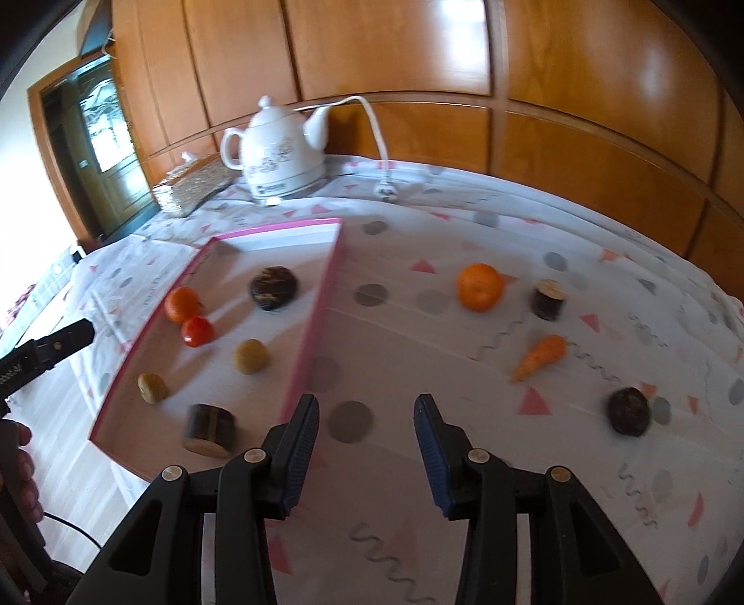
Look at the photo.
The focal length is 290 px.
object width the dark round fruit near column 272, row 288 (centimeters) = 4.4
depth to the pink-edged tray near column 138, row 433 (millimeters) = 178
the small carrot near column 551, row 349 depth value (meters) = 0.186
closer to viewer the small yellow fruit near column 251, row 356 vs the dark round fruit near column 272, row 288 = small yellow fruit
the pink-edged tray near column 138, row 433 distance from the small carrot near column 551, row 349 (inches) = 13.8
